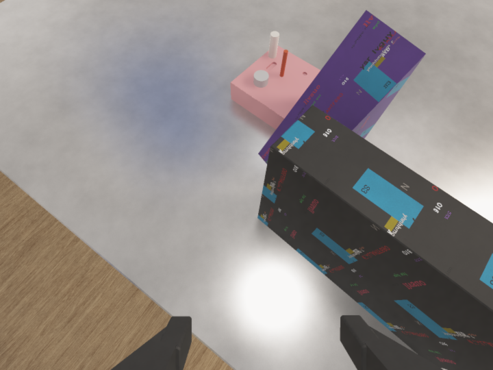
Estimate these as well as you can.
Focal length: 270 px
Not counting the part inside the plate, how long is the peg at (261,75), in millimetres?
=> 14
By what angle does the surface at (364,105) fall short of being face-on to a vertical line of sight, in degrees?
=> 52
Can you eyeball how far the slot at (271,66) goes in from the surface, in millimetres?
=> 4
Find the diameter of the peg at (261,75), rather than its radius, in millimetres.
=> 23
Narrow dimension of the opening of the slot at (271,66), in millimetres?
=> 9
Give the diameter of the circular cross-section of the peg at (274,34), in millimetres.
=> 14
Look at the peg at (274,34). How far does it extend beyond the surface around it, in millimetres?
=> 39
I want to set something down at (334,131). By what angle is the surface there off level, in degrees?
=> 0
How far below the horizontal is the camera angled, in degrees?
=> 65
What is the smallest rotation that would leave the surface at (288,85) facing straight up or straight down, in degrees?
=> 0
